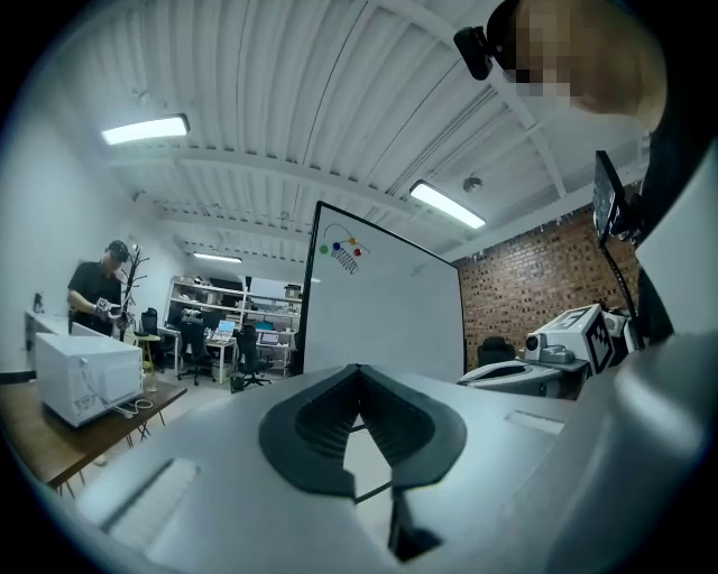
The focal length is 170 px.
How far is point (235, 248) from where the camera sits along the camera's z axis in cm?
359.9

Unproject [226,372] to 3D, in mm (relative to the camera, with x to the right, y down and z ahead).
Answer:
(-2680, 1787, 2647)

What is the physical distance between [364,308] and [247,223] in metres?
3.090

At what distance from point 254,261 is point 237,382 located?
115.47 inches

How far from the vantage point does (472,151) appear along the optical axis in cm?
130.0

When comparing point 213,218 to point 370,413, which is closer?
point 370,413

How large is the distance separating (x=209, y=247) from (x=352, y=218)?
4.588 m

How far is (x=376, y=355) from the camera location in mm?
656

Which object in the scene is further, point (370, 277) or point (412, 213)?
point (412, 213)

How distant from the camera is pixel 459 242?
9.417 feet

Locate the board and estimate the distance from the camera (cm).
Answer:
[381,326], 70.4 cm

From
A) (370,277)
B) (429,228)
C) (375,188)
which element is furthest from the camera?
(429,228)

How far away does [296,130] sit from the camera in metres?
1.224

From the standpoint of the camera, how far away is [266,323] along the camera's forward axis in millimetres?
3709

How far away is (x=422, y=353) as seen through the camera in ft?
2.707

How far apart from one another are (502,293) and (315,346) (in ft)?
8.835

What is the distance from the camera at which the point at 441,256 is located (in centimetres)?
322.5

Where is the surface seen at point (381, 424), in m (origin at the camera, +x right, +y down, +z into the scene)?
(0.012, 0.074, 0.073)
